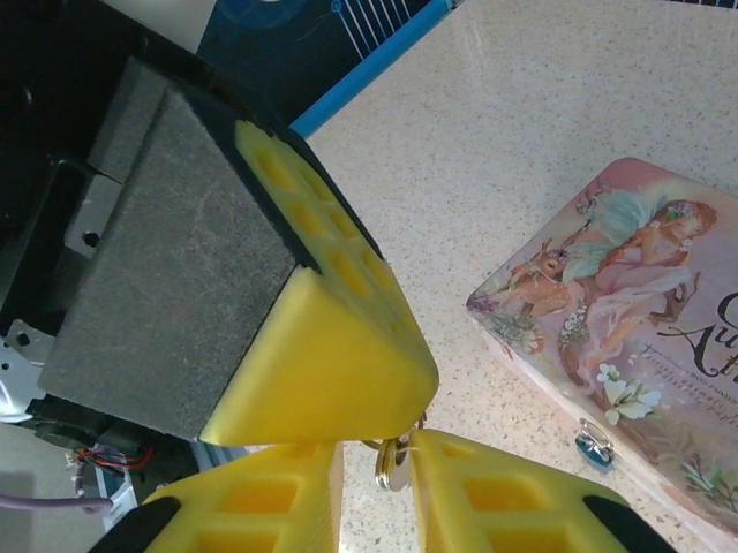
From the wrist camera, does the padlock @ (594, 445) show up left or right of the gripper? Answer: From what I can see, right.
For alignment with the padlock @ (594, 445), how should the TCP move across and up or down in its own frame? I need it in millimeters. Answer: Move the gripper 138 millimeters right and 144 millimeters down.
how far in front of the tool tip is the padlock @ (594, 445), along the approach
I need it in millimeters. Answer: The padlock @ (594, 445) is 138 millimeters ahead.
